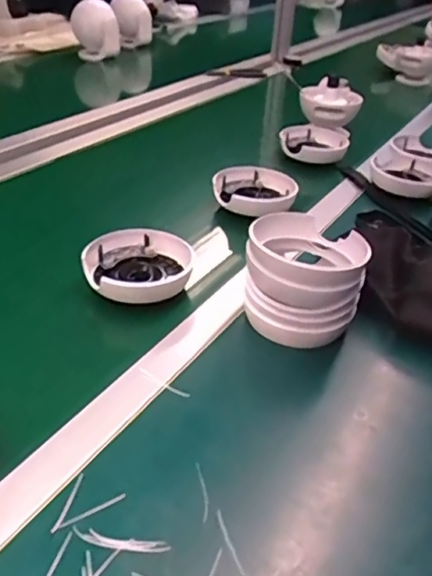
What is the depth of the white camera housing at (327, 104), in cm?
111.2
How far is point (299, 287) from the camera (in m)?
0.548
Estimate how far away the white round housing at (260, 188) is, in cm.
81.8
